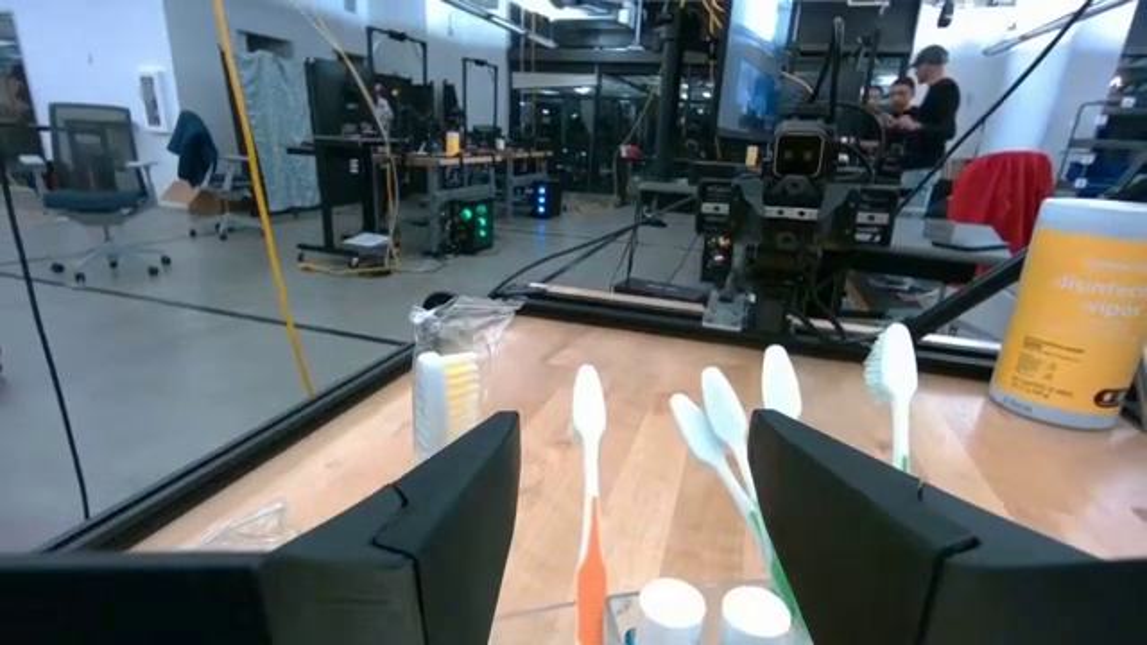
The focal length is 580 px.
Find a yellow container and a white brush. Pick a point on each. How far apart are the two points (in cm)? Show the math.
Yellow container: pixel (1078, 332), depth ≈ 53.8 cm
White brush: pixel (778, 373), depth ≈ 22.5 cm
Offset across the image ≈ 39.1 cm
Depth offset = 53.8 - 22.5 = 31.3 cm
Straight-line distance = sqrt(offset across the image^2 + depth offset^2) = sqrt(39.1^2 + 31.3^2) = 50.1 cm
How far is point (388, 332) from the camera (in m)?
3.173
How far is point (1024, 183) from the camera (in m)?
2.785
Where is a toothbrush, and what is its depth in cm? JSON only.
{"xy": [889, 366], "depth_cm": 23.1}
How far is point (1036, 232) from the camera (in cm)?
56.4
